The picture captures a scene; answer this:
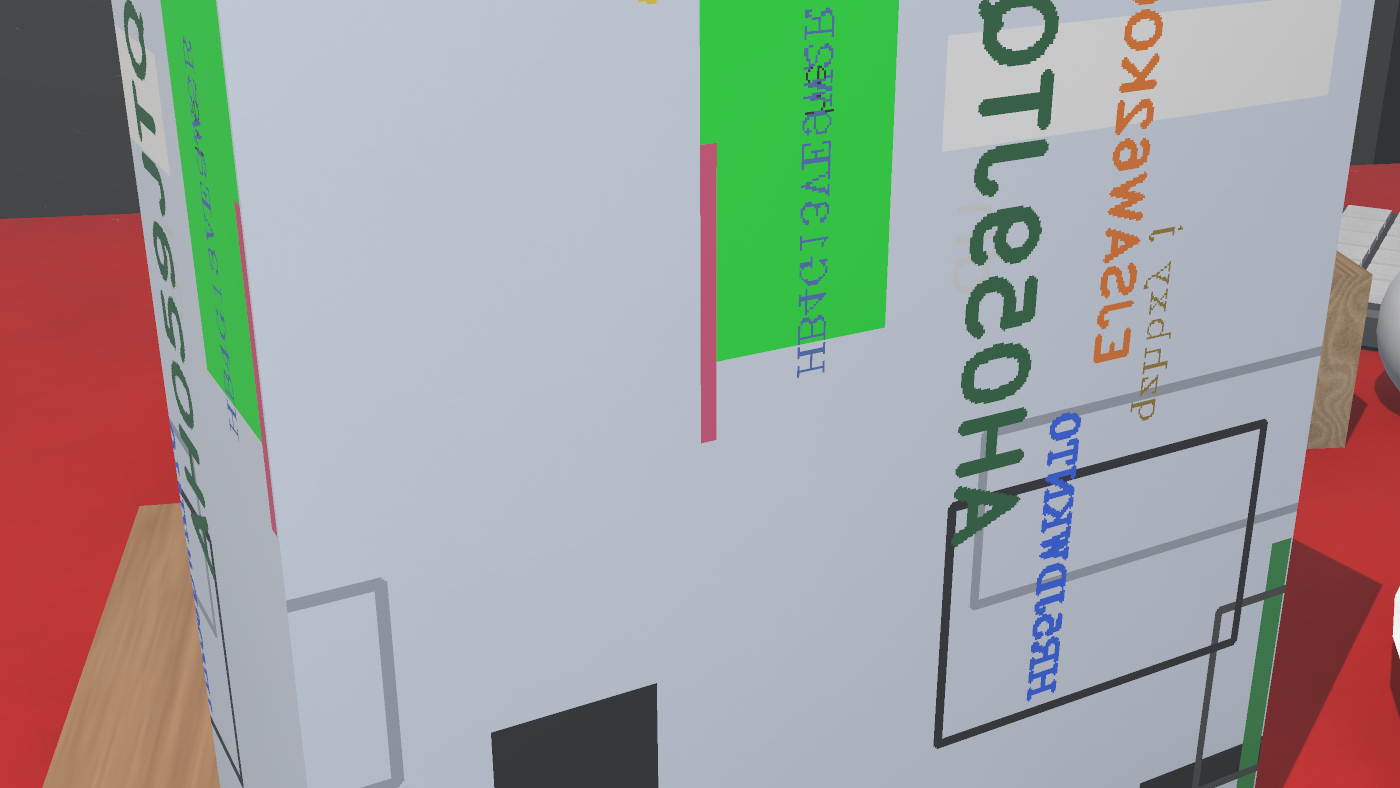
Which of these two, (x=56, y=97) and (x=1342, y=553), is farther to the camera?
(x=56, y=97)

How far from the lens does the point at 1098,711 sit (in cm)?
25.8

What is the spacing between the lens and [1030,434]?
0.753 feet

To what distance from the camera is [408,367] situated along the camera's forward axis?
0.587ft

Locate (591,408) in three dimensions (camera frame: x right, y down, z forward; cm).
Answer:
(-1.3, 0.2, 19.2)

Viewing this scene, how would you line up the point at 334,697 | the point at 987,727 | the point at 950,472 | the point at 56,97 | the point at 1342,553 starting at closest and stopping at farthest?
the point at 334,697 < the point at 950,472 < the point at 987,727 < the point at 1342,553 < the point at 56,97

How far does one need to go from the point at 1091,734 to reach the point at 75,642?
232 mm

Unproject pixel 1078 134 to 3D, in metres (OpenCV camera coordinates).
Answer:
(0.050, -0.034, 0.215)

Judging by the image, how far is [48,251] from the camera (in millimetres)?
645

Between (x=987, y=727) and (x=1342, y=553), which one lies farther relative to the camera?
(x=1342, y=553)

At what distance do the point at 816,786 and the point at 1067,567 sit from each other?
50 mm

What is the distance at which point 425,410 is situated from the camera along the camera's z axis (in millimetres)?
182

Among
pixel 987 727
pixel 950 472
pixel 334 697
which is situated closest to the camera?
pixel 334 697

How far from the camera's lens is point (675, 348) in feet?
0.641

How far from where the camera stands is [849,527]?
21.9 centimetres

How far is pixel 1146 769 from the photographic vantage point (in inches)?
10.59

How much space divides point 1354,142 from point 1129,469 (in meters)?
0.888

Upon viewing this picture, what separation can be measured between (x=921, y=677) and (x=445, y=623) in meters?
0.077

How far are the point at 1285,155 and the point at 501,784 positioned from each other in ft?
0.467

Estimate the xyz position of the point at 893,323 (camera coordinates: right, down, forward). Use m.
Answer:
(0.025, -0.009, 0.211)

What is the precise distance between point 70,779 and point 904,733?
13.8 centimetres

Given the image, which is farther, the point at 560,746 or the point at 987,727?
the point at 987,727

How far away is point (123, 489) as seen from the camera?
1.451 ft
